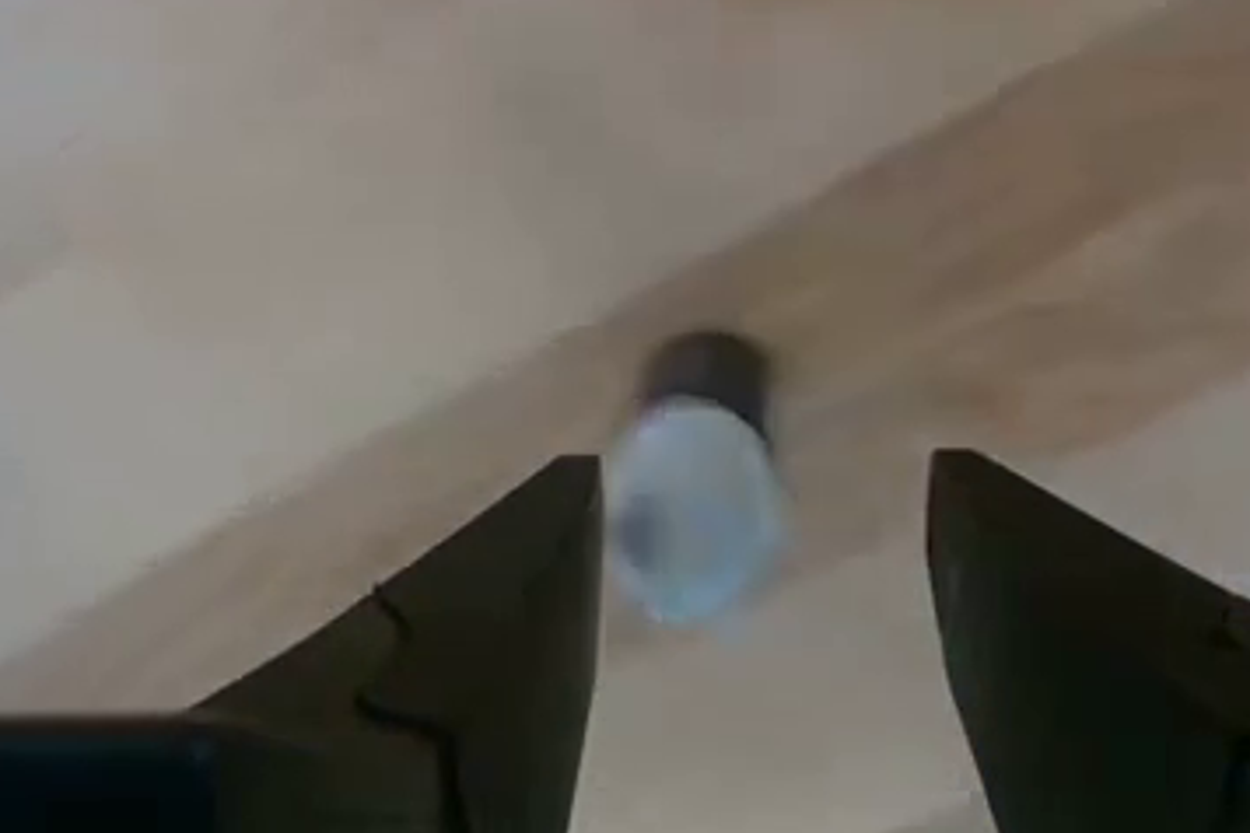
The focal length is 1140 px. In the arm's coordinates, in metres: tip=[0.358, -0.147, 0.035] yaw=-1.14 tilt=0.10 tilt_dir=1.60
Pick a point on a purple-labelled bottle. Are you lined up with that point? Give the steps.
Purple-labelled bottle: at (691, 474)
Spot straight below the gripper: (777, 354)
Gap right in the image: about -0.009 m
Gap up in the image: about -0.006 m
Image right, in the arm's axes = (cos(yaw), sin(yaw)) = (cos(-1.14), sin(-1.14)) = (0.418, -0.909)
Image up, in the arm's axes = (-sin(yaw), cos(yaw)) = (0.909, 0.418)
Move = gap right * image right + gap up * image up = -0.009 * (0.418, -0.909) + (-0.006) * (0.909, 0.418) = (-0.009, 0.006) m
New position = tip + move = (0.358, -0.147) + (-0.009, 0.006) = (0.349, -0.141) m
Distance to move = sqrt((-0.009)^2 + 0.006^2) = 0.011 m
Lined up (within 0.02 m)? 0.011 < 0.02, so yes
